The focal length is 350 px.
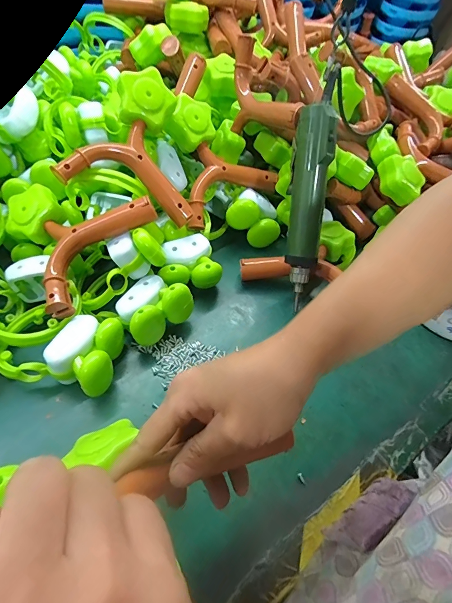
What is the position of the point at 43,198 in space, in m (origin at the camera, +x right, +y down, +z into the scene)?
(-0.210, -0.119, 0.407)

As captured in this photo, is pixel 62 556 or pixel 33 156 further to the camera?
pixel 33 156

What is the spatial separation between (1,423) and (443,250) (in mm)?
437

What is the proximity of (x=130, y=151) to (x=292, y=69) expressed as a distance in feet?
0.92

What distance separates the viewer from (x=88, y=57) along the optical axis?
1.934ft

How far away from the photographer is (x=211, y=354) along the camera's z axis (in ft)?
1.40

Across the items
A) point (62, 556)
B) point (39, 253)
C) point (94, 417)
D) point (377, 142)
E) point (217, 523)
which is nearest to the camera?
point (62, 556)

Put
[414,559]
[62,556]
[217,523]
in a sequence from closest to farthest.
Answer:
1. [62,556]
2. [414,559]
3. [217,523]

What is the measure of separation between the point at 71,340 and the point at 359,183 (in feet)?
1.45

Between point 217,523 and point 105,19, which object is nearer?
point 217,523

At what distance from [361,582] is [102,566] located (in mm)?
157

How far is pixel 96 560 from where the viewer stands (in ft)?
0.34

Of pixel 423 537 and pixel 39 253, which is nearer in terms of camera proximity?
pixel 423 537

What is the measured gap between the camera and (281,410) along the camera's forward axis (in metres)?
0.21

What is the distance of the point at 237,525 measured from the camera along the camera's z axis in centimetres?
31.4

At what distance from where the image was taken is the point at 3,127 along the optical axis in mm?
422

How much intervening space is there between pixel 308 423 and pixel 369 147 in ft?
1.42

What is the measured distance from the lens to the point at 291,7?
1.812 ft

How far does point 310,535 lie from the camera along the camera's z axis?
12.46 inches

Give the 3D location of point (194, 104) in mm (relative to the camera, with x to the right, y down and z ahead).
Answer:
(-41, -258, 462)

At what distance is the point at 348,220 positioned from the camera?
57.5 centimetres

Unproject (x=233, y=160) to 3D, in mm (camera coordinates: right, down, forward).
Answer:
(12, -217, 543)

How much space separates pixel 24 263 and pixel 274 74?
1.303 ft
